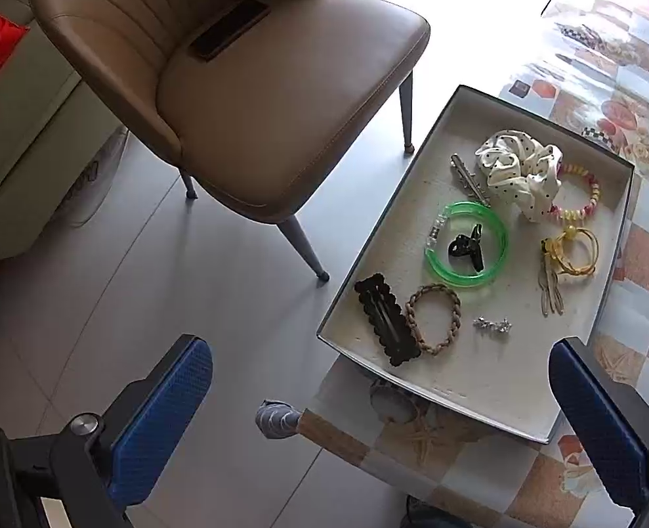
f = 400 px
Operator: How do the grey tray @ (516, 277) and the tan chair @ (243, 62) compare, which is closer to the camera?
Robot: The grey tray
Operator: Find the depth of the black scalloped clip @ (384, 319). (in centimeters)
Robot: Approx. 34.7 cm
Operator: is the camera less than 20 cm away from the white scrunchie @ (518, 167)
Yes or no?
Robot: No
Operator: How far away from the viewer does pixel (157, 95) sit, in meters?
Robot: Approx. 0.673 m
